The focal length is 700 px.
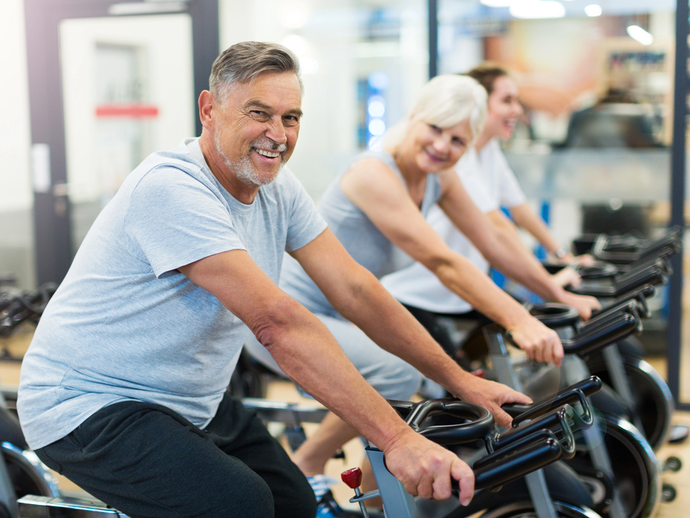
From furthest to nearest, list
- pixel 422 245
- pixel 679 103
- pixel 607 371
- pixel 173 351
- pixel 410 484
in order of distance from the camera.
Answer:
pixel 679 103, pixel 607 371, pixel 422 245, pixel 173 351, pixel 410 484

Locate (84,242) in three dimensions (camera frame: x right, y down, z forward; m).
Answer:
(-0.50, -0.03, 1.32)

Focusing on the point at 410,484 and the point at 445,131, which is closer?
the point at 410,484

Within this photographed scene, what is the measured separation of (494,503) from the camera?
1630 millimetres

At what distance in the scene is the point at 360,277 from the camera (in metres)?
1.51

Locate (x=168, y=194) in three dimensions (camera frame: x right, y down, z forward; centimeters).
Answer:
(-30, -11, 118)

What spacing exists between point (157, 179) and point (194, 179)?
0.07 metres

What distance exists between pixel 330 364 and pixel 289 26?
316 cm

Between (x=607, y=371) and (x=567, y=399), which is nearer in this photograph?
(x=567, y=399)

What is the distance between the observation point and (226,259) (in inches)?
45.1

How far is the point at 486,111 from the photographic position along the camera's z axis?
2018mm

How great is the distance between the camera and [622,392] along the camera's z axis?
8.20ft

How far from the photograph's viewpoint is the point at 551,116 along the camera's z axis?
3.76 meters

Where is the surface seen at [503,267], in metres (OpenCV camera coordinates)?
(0.53, 0.03, 2.34)

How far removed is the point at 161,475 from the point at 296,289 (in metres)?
0.89

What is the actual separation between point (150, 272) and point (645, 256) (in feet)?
6.72

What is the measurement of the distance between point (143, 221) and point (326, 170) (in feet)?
9.30

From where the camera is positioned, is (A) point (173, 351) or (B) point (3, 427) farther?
(B) point (3, 427)

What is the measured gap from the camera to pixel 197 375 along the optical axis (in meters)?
1.36

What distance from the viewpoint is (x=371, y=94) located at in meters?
3.89

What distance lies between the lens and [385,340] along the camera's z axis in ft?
4.98

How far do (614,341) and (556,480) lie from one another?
389 millimetres

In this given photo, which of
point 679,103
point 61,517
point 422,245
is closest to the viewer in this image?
point 61,517
